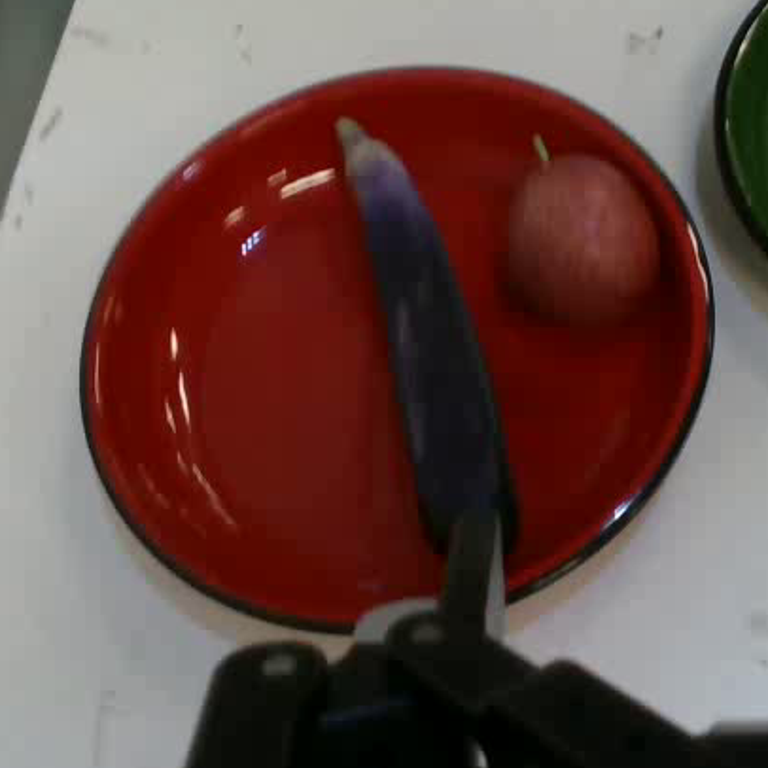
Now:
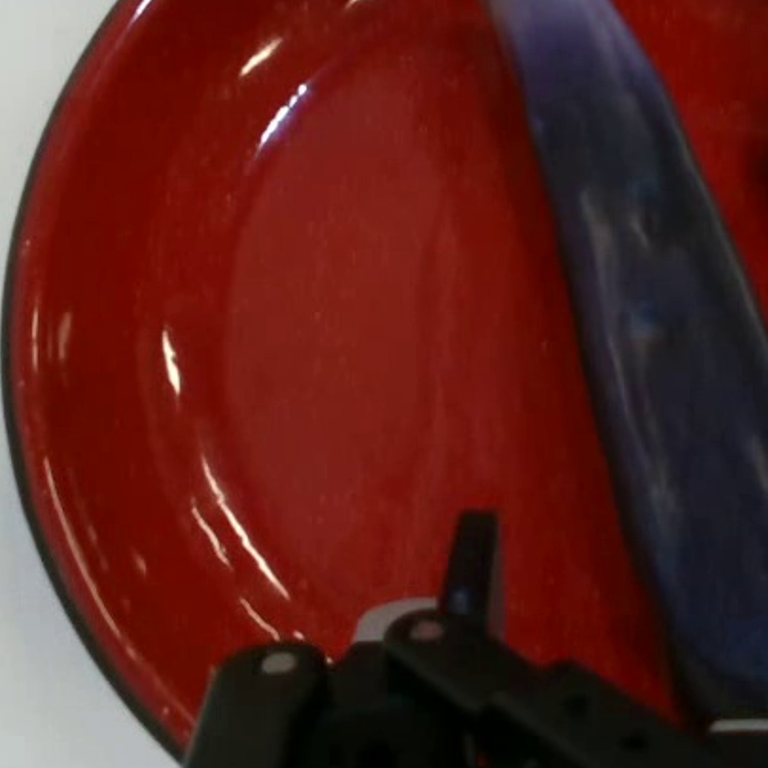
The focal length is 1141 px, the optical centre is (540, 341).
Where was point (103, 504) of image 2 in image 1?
[127, 443]
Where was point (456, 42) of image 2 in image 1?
[343, 213]
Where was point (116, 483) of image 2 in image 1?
[135, 435]
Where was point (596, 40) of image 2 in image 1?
[405, 207]
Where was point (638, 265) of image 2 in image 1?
[418, 316]
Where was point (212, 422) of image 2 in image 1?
[189, 412]
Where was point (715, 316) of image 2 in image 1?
[454, 340]
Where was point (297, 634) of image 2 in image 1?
[229, 522]
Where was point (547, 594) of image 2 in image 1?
[370, 502]
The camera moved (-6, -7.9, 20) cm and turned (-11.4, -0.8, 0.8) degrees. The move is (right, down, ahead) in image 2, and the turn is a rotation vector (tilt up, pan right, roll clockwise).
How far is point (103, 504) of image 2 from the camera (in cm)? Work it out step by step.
In image 1: (127, 443)
Lens distortion: small
Corrected for the turn = (127, 443) rotated by (11.4, 0.8, -0.8) degrees = (144, 221)
Disparity in y = 221 − 504 = -283 px
Pixels from centre = 221 − 341 = -120 px
Depth = (focal length × move down − pixels from centre × move ahead) ÷ disparity = (1141 × (-7.9) − (-120) × 20) ÷ (-283) = (-9013.9 − (-2400)) ÷ (-283) = -6613.9 ÷ (-283) = 23.4 cm
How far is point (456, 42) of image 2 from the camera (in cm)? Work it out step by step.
In image 1: (343, 213)
Lens distortion: small
Corrected for the turn = (343, 213) rotated by (11.4, 0.8, -0.8) degrees = (348, -22)
Disparity in x = 348 − 456 = -108 px
Pixels from centre = 348 − 540 = -192 px
Depth = (focal length × move right − pixels from centre × move ahead) ÷ disparity = (1141 × (-6) − (-192) × 20) ÷ (-108) = (-6846 − (-3840)) ÷ (-108) = -3006 ÷ (-108) = 27.8 cm
